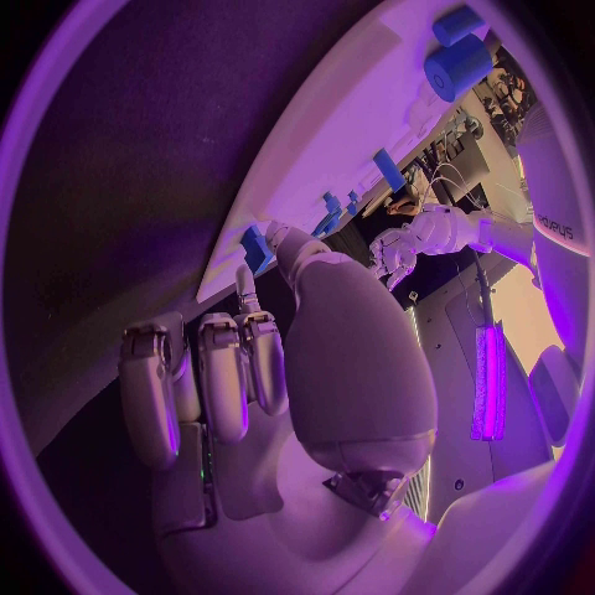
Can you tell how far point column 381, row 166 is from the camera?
Approx. 0.133 m
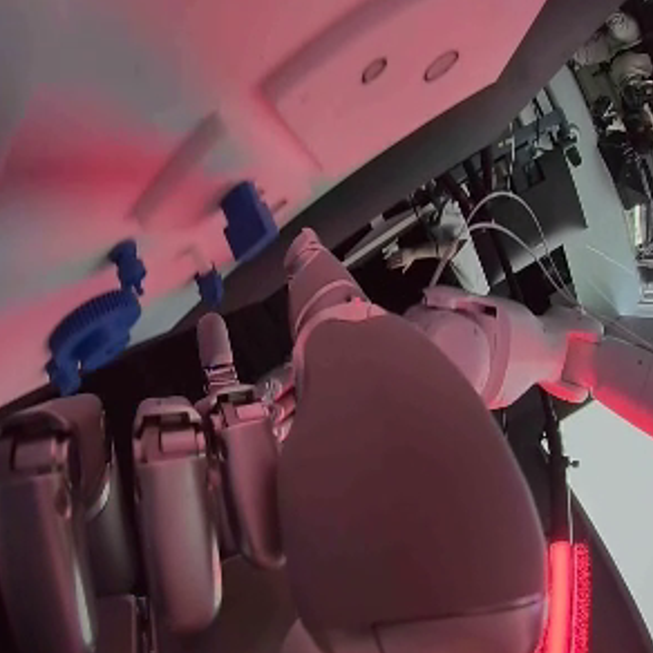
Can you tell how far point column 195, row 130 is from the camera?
Approx. 0.092 m
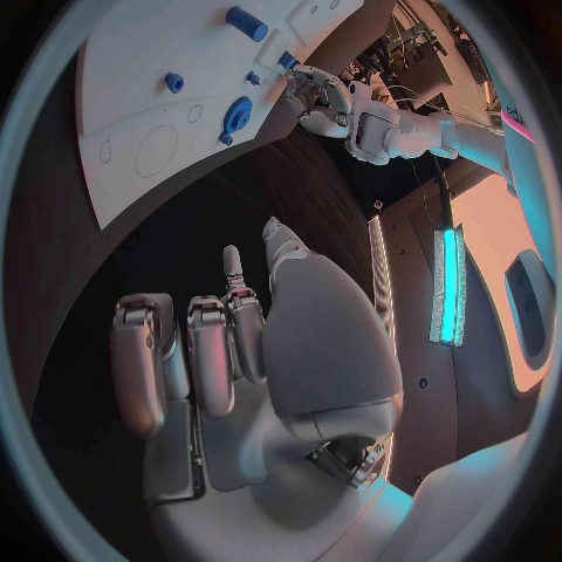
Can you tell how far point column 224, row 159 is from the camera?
Approx. 0.349 m
